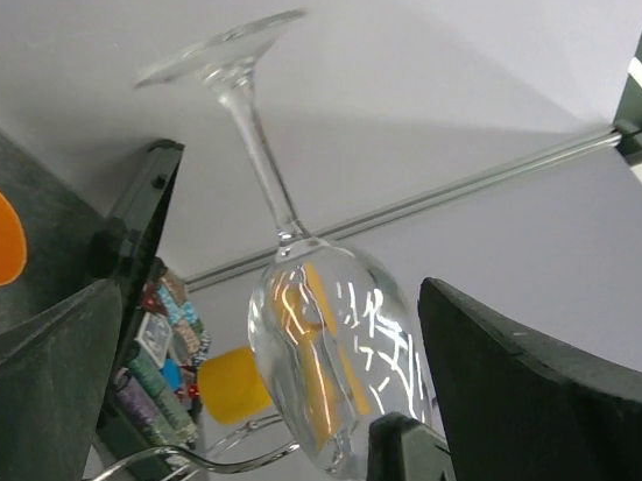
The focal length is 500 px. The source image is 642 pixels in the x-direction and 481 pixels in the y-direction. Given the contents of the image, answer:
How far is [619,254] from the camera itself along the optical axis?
95.0cm

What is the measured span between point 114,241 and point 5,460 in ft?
1.46

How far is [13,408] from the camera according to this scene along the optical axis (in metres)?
0.08

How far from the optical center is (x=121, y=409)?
0.61 m

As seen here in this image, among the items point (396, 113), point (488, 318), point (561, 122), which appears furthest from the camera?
point (561, 122)

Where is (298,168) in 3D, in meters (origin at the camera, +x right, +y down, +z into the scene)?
(-0.042, -0.130, 0.904)

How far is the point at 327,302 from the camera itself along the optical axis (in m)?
0.19

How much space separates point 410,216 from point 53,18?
749 millimetres

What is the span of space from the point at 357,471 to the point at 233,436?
0.81m

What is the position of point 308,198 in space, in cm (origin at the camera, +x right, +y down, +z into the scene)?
(-2.7, -8.2, 98.5)

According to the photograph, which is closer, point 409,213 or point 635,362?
point 635,362

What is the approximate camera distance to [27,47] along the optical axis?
582 millimetres

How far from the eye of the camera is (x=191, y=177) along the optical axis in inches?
33.65

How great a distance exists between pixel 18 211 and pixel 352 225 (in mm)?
652

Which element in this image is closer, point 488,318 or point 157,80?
point 488,318

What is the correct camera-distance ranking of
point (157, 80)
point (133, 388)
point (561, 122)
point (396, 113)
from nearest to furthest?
point (133, 388) → point (157, 80) → point (396, 113) → point (561, 122)

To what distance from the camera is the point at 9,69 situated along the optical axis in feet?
1.96

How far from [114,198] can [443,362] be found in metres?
0.81

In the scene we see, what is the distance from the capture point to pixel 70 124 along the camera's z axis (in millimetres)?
693

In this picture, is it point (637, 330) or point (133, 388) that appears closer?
point (133, 388)

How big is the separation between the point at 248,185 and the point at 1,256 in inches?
22.53

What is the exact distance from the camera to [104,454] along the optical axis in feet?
2.05

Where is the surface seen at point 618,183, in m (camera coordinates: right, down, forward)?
(0.564, -0.110, 1.002)
